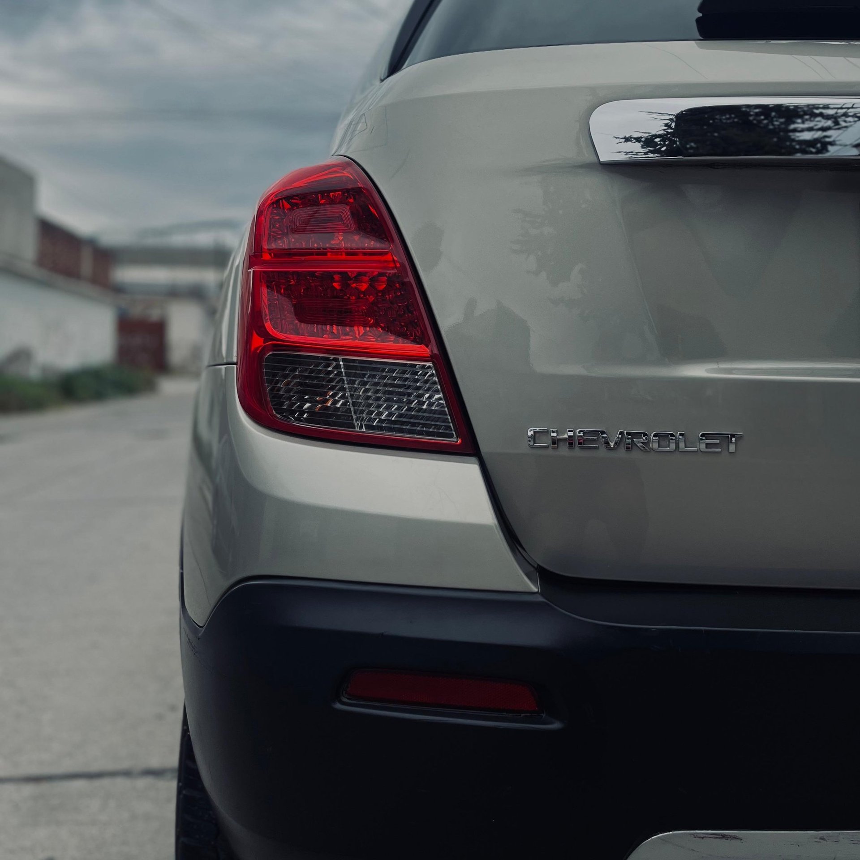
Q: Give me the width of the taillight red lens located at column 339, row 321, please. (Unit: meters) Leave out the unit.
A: 0.214
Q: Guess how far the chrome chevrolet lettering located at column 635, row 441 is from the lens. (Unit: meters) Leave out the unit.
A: 1.566
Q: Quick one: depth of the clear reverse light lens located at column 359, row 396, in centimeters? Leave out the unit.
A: 161.3
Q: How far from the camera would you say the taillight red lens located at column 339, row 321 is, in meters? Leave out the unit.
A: 1.631
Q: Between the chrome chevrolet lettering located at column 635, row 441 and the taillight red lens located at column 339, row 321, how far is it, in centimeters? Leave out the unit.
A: 35.9
